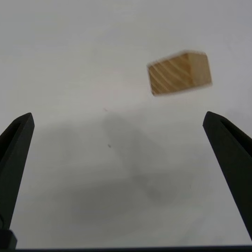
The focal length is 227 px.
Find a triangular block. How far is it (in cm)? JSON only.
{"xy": [179, 73], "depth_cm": 16.4}
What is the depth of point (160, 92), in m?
0.18
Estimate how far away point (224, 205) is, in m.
0.19
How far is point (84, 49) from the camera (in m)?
0.18
